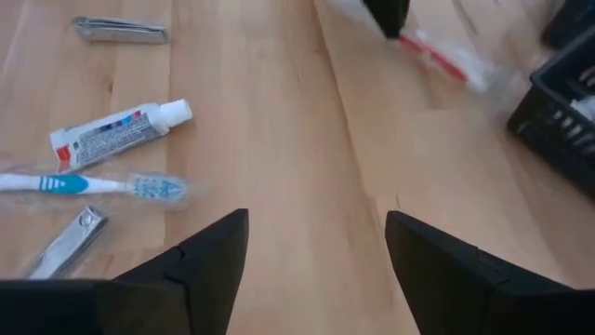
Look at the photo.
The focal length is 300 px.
Query: If an object sitting exactly at the photo's centre swapped places with the white toothpaste tube, which way would the white toothpaste tube move, right or left?
Result: Right.
Query: The white toothpaste tube never gets reached by a sideways scan starting at the image centre if the scan goes which way, right or left?
Result: Right.
